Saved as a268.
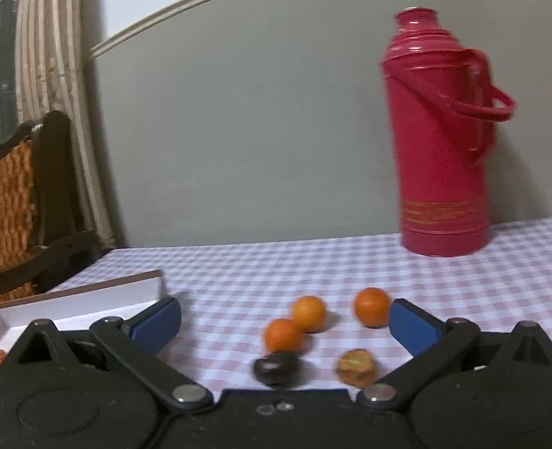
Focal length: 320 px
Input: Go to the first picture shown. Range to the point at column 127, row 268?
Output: 23.9 inches
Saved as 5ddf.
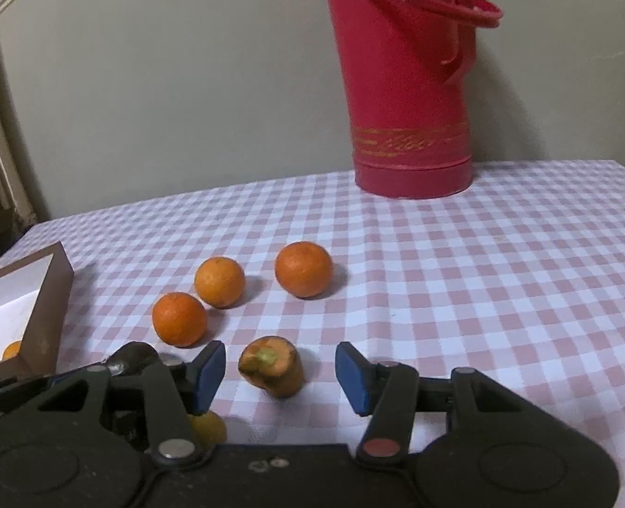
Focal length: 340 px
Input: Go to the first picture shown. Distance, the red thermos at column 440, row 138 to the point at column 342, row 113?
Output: 8.7 inches
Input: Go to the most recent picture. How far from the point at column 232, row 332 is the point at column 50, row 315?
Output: 6.8 inches
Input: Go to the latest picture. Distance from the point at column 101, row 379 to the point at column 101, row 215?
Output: 21.9 inches
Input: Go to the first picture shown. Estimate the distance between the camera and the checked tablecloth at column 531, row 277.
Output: 11.8 inches
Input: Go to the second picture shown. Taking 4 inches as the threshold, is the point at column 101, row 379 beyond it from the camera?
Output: no
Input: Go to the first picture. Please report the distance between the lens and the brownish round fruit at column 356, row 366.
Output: 8.8 inches
